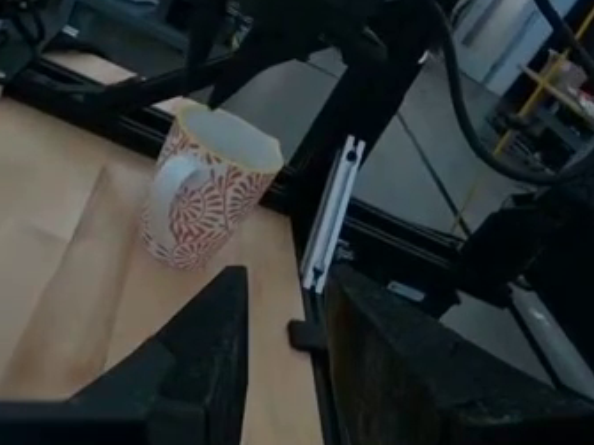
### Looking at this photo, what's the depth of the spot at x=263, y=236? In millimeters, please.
Roughly 549 millimeters.

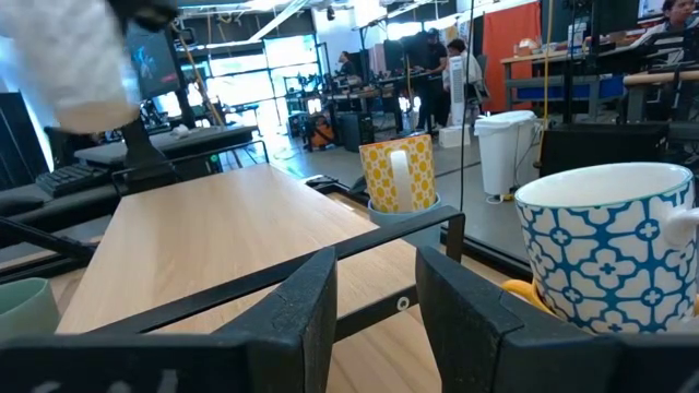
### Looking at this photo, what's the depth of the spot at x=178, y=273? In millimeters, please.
Roughly 233 millimeters.

